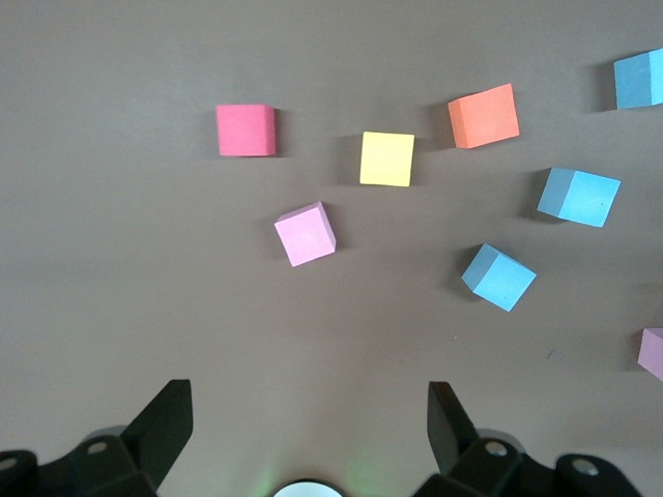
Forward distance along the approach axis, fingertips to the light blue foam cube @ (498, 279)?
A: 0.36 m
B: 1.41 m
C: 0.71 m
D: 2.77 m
A
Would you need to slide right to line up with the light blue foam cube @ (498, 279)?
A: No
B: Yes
B
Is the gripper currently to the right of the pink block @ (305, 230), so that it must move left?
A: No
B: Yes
B
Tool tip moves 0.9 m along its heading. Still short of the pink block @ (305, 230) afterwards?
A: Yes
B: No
B
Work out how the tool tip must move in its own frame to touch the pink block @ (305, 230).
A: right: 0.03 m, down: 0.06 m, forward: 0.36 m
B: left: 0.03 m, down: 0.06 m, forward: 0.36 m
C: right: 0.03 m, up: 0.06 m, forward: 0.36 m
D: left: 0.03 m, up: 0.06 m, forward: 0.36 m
D
